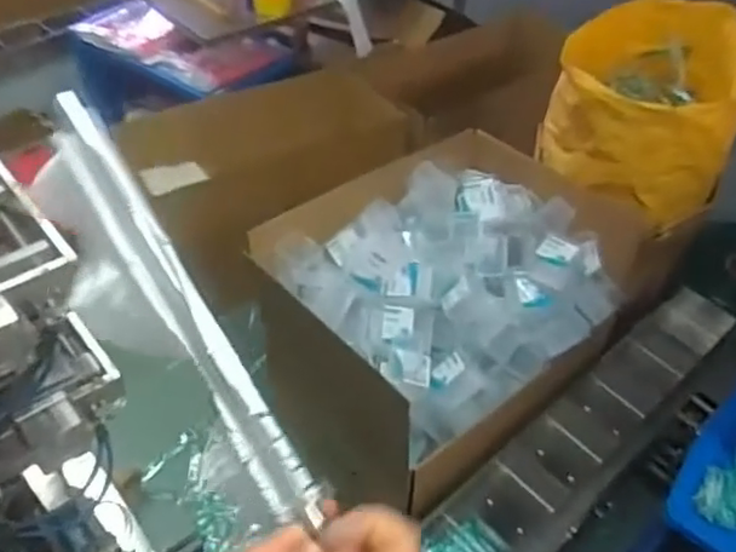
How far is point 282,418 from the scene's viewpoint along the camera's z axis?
144.6 cm

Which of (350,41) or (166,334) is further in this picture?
(350,41)

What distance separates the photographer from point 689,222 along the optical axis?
1500 millimetres

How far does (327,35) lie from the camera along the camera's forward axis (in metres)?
2.125

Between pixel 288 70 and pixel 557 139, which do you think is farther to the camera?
pixel 288 70

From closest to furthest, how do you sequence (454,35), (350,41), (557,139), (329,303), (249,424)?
(249,424), (329,303), (557,139), (350,41), (454,35)

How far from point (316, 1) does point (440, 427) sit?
4.468 ft

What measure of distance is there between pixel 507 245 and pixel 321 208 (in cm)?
36.8

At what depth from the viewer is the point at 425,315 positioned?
4.441ft

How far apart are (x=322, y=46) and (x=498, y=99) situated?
2.170 ft

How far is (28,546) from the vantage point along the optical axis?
1.314 m

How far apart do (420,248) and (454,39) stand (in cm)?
128.5

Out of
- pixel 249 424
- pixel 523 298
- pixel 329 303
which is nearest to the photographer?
pixel 249 424

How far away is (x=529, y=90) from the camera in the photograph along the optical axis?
7.863 feet

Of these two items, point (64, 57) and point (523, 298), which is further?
point (64, 57)

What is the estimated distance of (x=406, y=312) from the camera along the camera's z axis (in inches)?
50.15

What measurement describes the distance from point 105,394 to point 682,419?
115.5 centimetres

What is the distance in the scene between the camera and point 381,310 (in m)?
1.267

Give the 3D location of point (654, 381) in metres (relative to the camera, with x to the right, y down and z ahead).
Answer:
(0.574, 0.212, 1.427)

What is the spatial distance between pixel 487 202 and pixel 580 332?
299 millimetres

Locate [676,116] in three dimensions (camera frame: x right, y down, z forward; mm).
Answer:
(568, -293, 1313)

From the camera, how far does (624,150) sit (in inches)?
54.92

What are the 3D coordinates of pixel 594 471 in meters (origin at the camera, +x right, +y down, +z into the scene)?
(0.413, 0.355, 1.295)
